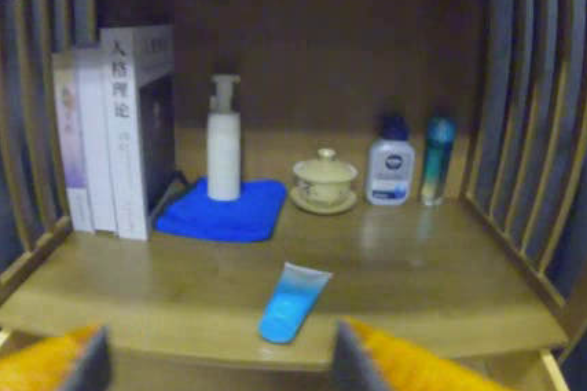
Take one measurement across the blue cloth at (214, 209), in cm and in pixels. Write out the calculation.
Real span: about 14.2 cm
Edge pixels: (166, 208), (280, 212)
Span in pixels = sqrt((280 - 166)^2 + (212 - 208)^2) = 114 px
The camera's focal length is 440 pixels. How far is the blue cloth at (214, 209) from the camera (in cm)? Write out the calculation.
Depth = focal length * real span / span in pixels = 440 * 14.2 / 114 = 54.8 cm
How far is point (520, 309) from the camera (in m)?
0.338
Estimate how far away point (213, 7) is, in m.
0.560
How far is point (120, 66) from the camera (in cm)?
43.3
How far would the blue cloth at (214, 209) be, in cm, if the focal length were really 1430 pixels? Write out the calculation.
Depth = focal length * real span / span in pixels = 1430 * 14.2 / 114 = 178.1 cm
